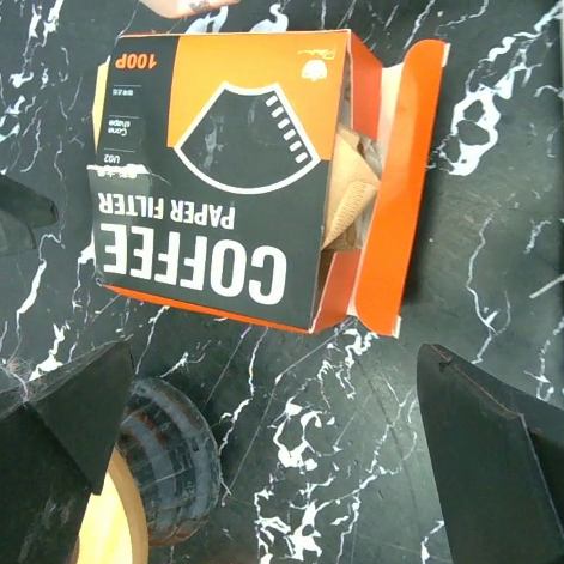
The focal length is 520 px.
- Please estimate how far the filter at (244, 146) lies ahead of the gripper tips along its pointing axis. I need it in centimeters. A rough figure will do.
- 12 cm
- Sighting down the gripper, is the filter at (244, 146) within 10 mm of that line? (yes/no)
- no
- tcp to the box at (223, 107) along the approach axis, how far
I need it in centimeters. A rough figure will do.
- 14 cm
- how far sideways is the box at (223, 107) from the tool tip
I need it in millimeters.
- left by 25 mm
